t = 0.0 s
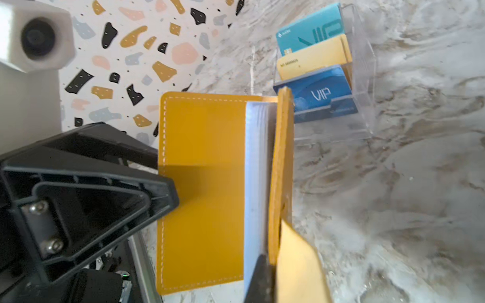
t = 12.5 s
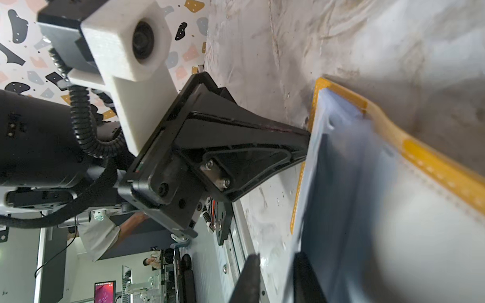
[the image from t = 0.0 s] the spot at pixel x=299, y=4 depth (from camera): 0.44 m
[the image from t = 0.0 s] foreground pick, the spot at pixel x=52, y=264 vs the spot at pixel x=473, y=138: The spot at pixel x=52, y=264
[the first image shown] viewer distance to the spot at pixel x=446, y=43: 0.23 m
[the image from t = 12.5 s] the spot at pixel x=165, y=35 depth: 0.14 m
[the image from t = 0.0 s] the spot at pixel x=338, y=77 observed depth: 0.25 m
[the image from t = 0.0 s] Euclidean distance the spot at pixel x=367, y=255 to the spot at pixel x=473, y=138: 0.12 m
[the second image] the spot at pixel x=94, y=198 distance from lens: 0.22 m
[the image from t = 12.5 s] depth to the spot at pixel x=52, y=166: 0.19 m
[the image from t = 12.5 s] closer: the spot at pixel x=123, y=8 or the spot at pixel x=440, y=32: The spot at pixel x=440, y=32
